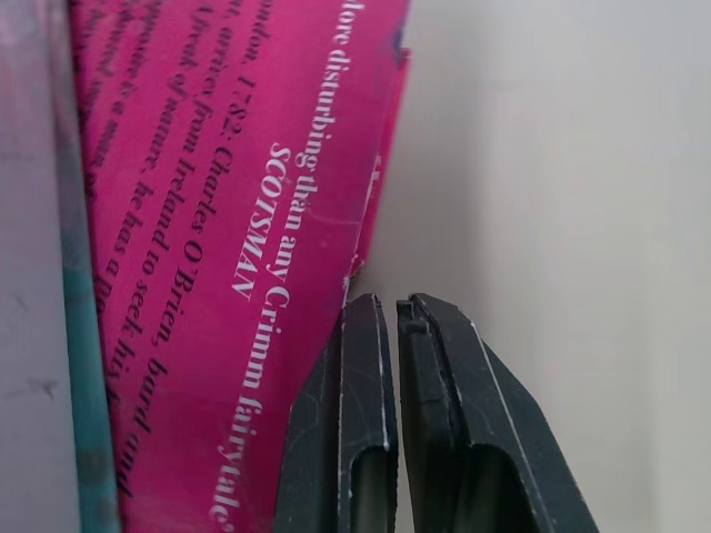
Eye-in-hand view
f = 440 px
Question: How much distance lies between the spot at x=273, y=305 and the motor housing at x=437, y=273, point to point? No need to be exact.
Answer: I don't see the motor housing anywhere in the frame.

Question: Estimate the true distance between the pink book at x=257, y=212 and the spot at x=270, y=370. No need to be exact.
Answer: 34 mm

